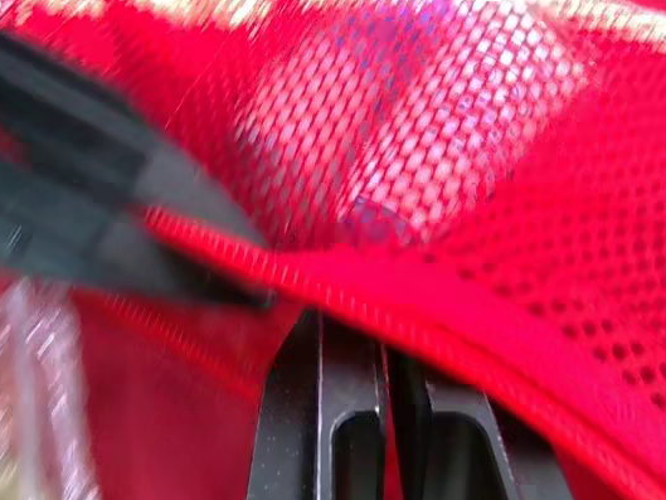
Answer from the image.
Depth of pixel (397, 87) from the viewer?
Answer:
10.3 cm
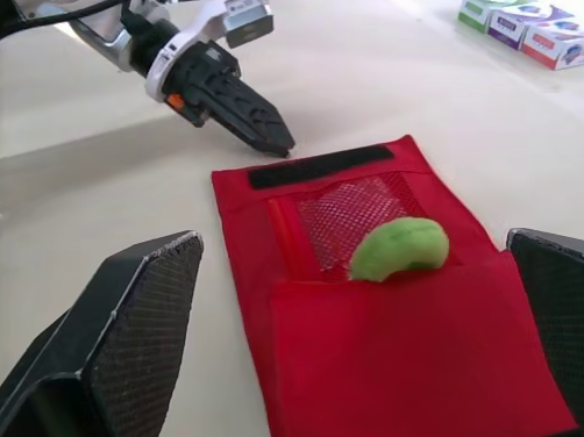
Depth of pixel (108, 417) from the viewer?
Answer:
6.1 cm
